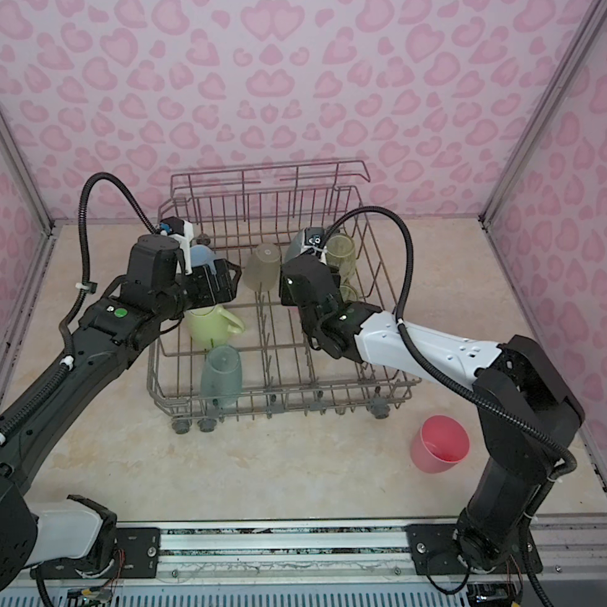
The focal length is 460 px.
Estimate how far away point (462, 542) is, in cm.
66.6
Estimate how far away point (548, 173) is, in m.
1.045
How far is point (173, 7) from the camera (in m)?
0.871
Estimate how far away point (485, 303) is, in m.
1.064
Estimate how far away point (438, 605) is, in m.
0.706
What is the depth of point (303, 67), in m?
0.954
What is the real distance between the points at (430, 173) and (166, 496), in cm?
93.9
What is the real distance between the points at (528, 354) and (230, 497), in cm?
55.0
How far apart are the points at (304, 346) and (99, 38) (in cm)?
73.1
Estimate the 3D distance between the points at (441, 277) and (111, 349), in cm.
85.8
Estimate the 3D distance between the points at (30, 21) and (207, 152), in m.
0.437
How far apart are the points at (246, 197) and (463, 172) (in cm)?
55.5
